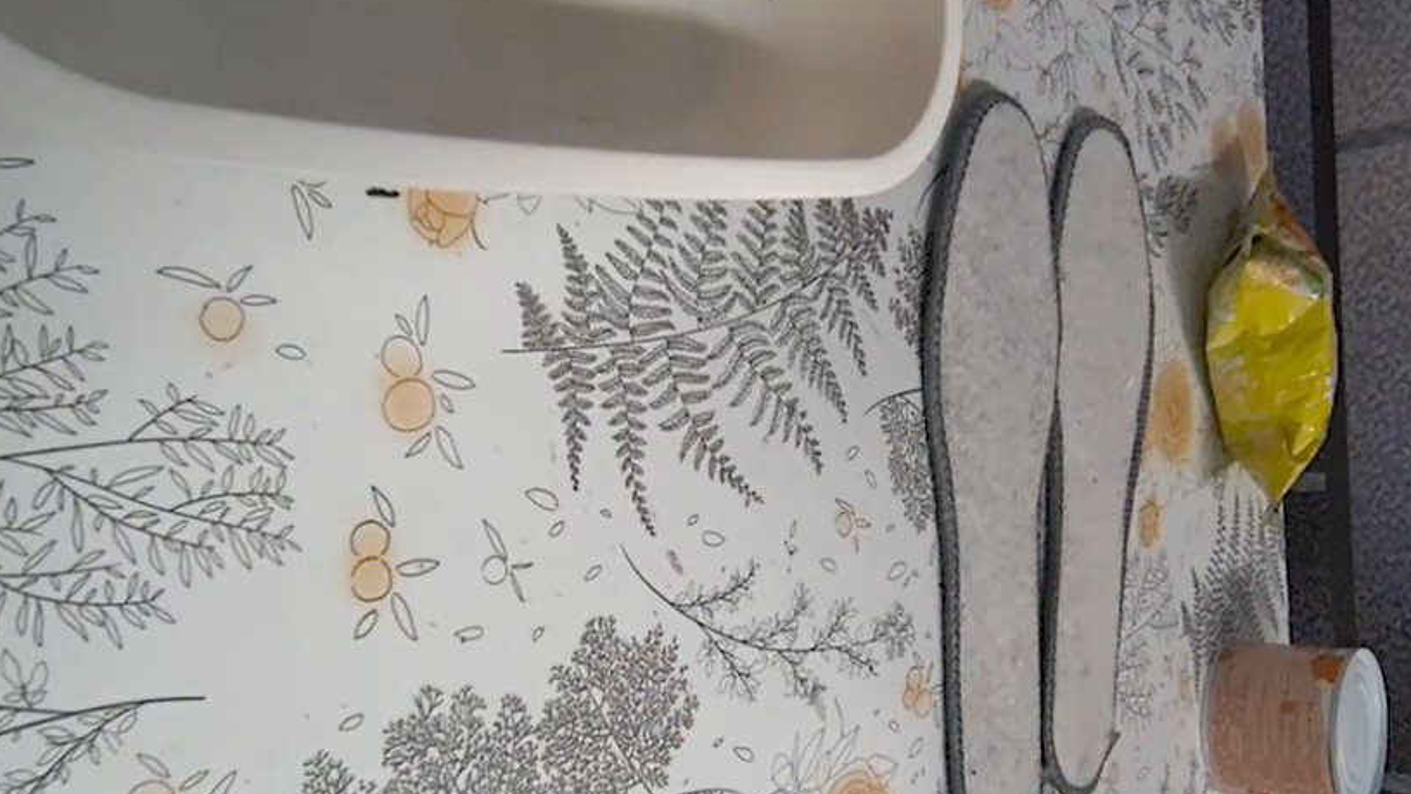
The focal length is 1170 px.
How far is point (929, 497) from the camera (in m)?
0.407
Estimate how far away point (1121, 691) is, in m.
0.507
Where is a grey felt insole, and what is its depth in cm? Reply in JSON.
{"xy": [1098, 222], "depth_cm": 48.5}
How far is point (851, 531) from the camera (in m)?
0.374
